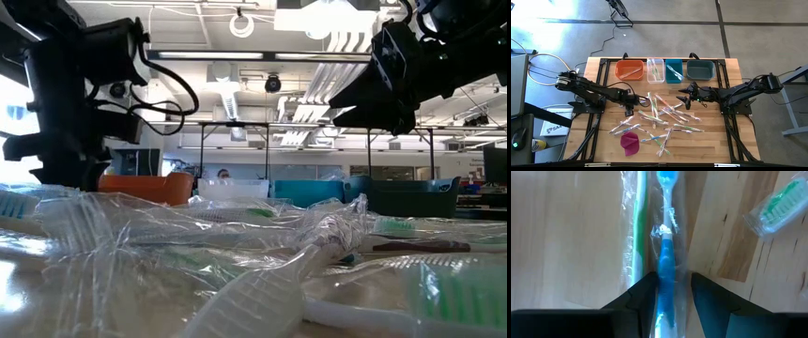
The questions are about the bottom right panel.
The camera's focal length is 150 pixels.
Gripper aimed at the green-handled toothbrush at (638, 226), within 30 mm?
No.
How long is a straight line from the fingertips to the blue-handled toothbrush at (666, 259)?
2.1 cm.
